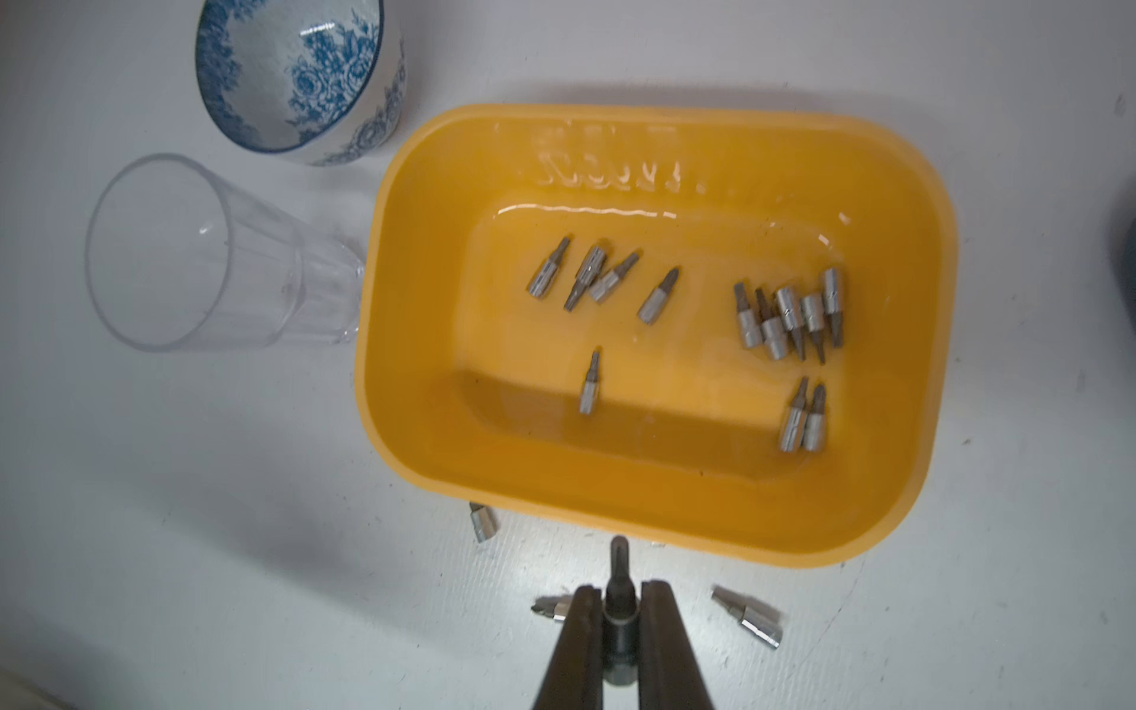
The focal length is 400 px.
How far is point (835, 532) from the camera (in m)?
0.16
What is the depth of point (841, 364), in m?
0.21
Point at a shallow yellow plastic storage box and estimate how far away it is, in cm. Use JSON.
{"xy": [763, 198], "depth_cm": 20.5}
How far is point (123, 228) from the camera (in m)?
0.20
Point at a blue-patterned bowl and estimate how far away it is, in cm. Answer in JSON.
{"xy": [302, 65], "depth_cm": 24.7}
